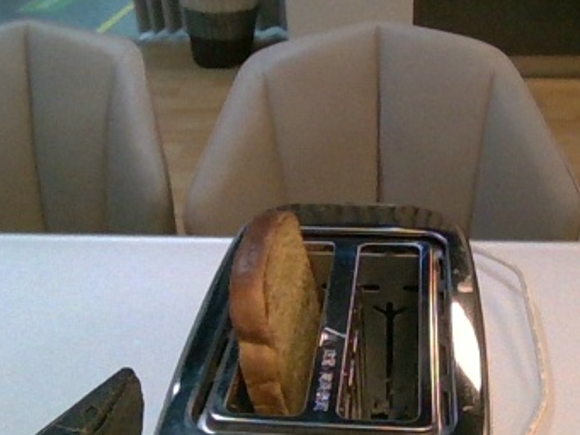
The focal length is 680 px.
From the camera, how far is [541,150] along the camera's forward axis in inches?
32.45

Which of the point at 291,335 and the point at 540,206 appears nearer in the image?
the point at 291,335

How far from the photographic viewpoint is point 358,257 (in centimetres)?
41.5

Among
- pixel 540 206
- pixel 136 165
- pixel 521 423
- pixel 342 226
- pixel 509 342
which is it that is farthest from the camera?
pixel 136 165

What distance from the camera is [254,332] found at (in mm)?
326

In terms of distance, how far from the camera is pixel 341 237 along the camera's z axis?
42.7 cm

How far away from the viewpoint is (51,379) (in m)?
0.62

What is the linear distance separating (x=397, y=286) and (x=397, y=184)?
51.8cm

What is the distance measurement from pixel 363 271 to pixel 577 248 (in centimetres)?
41.3

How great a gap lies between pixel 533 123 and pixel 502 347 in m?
0.36

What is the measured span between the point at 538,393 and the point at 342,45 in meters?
0.54

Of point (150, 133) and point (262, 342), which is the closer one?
point (262, 342)

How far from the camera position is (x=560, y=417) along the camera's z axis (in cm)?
52.3

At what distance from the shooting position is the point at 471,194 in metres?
0.89

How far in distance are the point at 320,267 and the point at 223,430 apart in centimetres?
14.6

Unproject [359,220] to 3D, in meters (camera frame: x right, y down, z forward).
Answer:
(0.046, 0.002, 0.438)

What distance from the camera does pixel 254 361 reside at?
0.33 metres

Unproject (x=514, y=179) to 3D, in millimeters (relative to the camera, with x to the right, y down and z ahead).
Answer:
(288, -49, 845)

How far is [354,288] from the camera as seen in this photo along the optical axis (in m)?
0.39

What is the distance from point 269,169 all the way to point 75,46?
0.32 metres

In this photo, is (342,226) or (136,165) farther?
(136,165)

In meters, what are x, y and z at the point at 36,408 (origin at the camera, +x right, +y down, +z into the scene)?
(-0.211, 0.161, 0.584)

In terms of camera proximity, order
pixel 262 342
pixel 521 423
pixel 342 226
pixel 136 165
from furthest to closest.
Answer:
pixel 136 165, pixel 521 423, pixel 342 226, pixel 262 342
